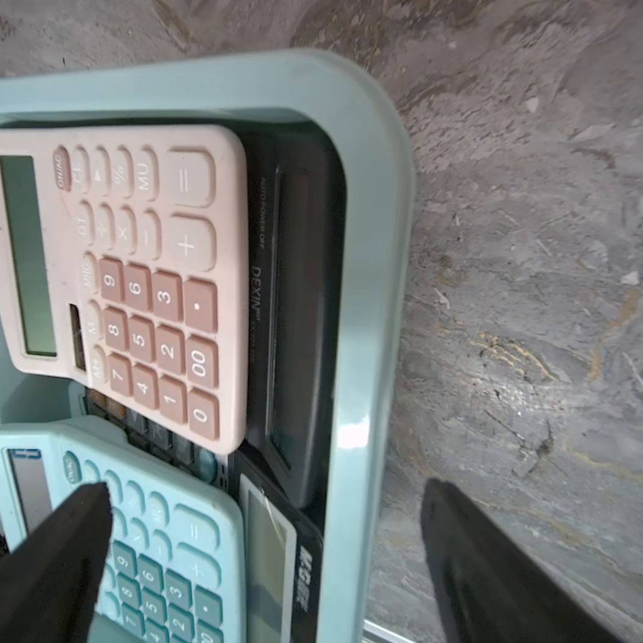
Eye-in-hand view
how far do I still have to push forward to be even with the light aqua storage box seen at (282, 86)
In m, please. 0.048 meters
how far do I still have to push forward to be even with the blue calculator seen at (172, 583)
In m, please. 0.053 meters
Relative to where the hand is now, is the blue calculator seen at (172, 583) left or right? left
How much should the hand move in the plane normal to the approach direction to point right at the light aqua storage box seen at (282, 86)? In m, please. right 0.002 meters and up 0.080 meters
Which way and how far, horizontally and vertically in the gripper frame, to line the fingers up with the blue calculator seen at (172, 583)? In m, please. left 0.048 meters and down 0.129 meters
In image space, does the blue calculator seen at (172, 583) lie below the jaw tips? yes
